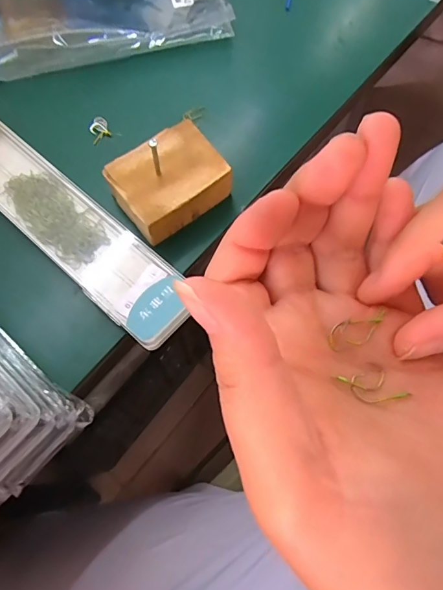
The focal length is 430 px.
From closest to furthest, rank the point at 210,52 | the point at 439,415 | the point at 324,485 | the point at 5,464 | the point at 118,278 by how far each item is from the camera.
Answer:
the point at 324,485, the point at 439,415, the point at 5,464, the point at 118,278, the point at 210,52

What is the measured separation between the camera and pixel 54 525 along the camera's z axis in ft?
1.589

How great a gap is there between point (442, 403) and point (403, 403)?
1.3cm

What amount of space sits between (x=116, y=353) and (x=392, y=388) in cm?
24.1

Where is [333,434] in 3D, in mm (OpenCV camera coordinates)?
(28, 35, 108)

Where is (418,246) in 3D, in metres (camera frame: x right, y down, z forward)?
(0.058, -0.014, 0.129)

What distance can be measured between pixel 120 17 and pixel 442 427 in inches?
18.34

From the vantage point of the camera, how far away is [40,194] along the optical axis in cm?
35.8

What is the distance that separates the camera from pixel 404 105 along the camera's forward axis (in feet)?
3.565

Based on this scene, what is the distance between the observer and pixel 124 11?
433mm

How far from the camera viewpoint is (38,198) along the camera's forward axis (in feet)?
1.170

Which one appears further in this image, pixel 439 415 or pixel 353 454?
pixel 439 415

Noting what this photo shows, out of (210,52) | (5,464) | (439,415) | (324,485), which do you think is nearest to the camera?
(324,485)

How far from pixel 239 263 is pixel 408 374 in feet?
0.208

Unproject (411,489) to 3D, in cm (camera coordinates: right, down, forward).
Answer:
(4.6, 4.7, 10.5)

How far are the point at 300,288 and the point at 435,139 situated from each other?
121.9cm

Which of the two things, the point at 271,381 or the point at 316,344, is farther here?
the point at 316,344

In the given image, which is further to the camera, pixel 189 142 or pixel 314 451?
pixel 189 142

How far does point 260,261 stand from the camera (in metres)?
0.142

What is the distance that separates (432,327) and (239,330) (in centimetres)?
6.6

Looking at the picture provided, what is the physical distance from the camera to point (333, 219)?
0.141 m

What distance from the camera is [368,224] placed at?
0.141m

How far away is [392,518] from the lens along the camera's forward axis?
0.311ft
